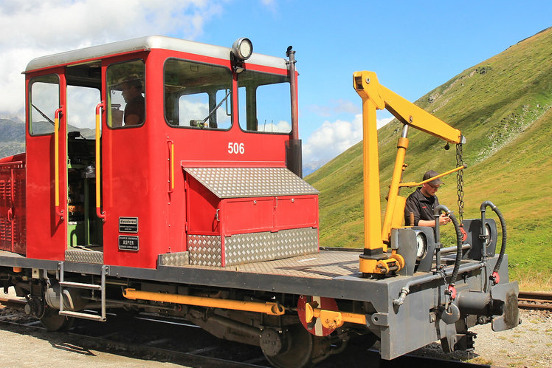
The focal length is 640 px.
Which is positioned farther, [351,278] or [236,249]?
[236,249]

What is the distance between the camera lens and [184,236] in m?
6.81

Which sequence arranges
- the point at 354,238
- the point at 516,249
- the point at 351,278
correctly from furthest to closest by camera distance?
1. the point at 354,238
2. the point at 516,249
3. the point at 351,278

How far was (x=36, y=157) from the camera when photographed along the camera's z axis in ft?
26.5

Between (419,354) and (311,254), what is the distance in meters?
1.62

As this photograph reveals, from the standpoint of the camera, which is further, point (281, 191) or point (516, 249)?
point (516, 249)

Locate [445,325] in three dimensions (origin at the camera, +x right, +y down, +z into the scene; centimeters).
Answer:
(152, 127, 576)

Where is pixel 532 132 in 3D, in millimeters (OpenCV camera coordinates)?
(16400, -3279, 40345)

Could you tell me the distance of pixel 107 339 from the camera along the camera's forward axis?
27.2 feet

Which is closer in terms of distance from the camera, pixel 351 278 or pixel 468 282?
pixel 351 278

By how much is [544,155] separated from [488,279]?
31.1m

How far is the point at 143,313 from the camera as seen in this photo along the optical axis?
26.8 ft

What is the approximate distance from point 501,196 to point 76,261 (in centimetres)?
2469

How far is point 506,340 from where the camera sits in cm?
764

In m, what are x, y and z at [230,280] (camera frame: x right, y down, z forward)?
(-0.42, 0.89, 5.99)

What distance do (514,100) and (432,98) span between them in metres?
20.9

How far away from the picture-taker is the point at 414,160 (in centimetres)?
4517

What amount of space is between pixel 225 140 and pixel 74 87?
201cm

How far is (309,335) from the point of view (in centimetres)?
627

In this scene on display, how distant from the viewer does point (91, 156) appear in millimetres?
8051

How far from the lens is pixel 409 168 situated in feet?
146

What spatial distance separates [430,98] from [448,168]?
27.7 metres

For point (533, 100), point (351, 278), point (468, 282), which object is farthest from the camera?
point (533, 100)
